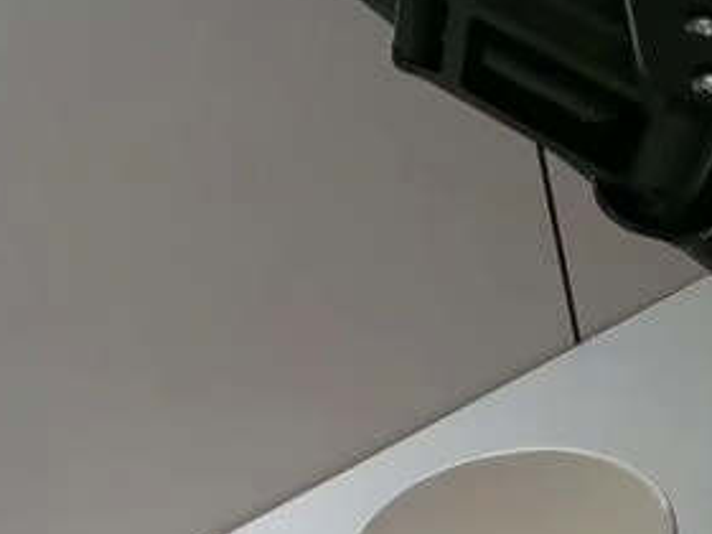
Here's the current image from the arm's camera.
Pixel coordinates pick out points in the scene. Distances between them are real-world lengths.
Euclidean the spot at (664, 324)–the spot at (685, 507) ... 0.18 meters.
less depth (the spot at (703, 502) vs the spot at (578, 80)) ... The spot at (578, 80).
camera range to the spot at (31, 36) ... 0.42 meters.
the spot at (288, 148) depth value ... 0.48 meters.
